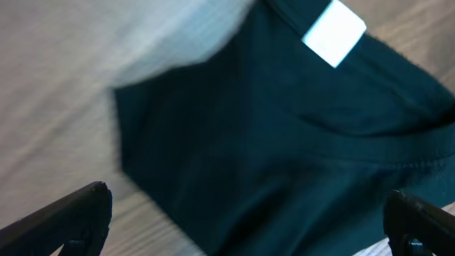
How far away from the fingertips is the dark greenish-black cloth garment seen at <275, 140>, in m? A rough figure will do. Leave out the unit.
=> 0.17
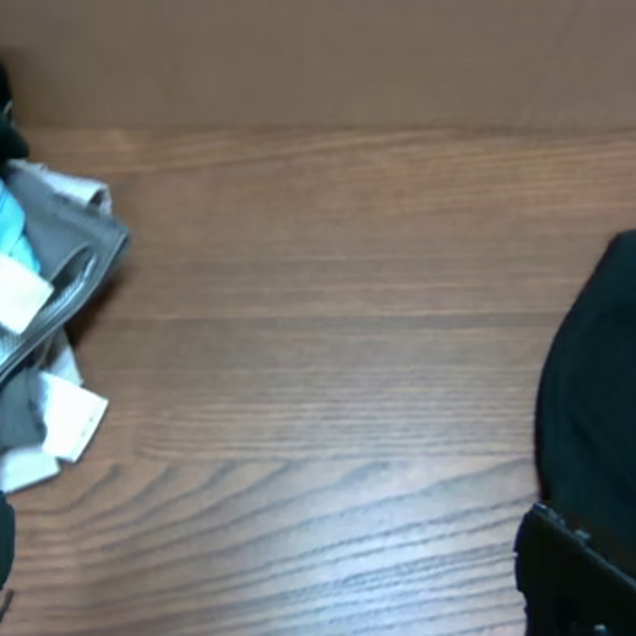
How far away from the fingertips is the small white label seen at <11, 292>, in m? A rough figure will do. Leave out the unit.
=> 0.20
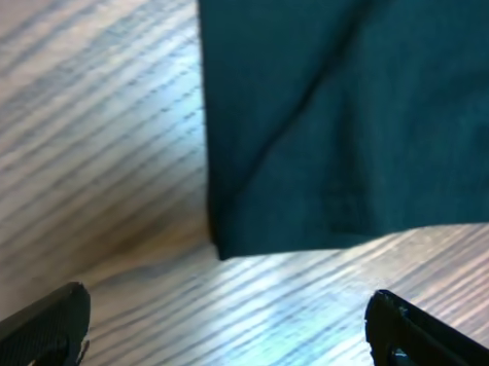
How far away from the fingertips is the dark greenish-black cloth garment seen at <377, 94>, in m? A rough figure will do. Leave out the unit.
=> 0.11
